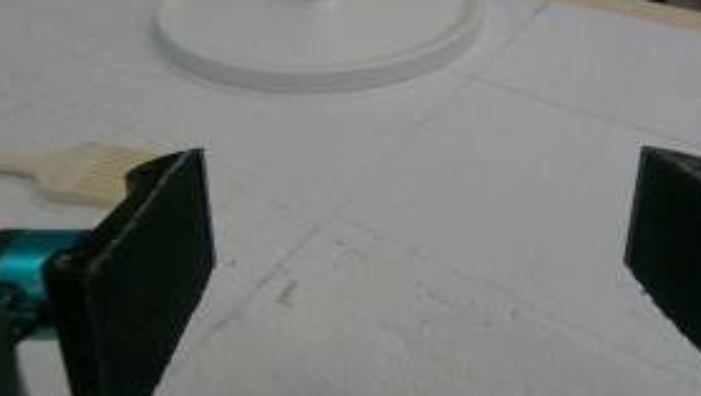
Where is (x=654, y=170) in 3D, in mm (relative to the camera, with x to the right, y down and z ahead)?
(52, -5, 92)

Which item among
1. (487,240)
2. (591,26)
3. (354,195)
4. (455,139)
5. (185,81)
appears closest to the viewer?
(487,240)

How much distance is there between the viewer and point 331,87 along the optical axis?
27.8cm

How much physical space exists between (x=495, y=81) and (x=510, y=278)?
0.133m

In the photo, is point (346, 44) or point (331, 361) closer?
point (331, 361)

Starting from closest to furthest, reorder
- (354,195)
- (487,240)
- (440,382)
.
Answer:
(440,382), (487,240), (354,195)

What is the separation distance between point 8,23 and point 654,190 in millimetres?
394

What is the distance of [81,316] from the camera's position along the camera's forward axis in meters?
0.067

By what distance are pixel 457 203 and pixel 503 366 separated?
0.071 meters

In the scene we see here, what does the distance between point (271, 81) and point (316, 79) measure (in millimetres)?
24

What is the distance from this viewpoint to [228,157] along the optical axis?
0.790 feet

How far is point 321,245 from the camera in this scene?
201 millimetres

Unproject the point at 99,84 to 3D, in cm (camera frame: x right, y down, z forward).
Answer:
(-13.4, -6.1, 29.1)

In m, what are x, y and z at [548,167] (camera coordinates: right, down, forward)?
(0.084, -0.013, 0.230)

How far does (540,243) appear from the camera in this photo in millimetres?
198

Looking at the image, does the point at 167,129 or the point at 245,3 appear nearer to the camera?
the point at 167,129

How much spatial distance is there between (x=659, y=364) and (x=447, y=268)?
0.069 meters

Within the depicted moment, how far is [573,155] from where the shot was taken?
23.6 centimetres

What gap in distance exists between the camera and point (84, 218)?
0.215 metres

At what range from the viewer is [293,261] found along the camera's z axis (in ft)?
0.641

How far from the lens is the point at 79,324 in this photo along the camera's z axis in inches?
2.65

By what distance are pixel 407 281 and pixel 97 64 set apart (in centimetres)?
22.8

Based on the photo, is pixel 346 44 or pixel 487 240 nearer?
pixel 487 240
